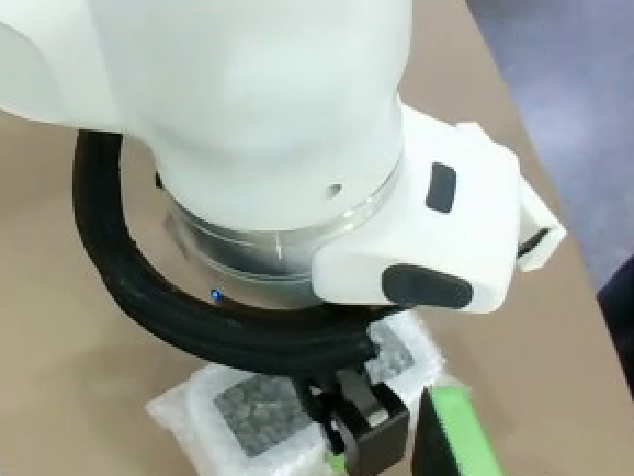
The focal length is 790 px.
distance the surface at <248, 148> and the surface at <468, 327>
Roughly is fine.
approx. 35 centimeters

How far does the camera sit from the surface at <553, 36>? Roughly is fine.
approx. 210 centimeters

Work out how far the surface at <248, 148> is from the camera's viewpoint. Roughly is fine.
approx. 21 centimeters

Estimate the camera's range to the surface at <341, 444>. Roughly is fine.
approx. 36 centimeters

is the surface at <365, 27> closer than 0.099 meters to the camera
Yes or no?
no

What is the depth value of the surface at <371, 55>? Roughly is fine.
approx. 21 centimeters

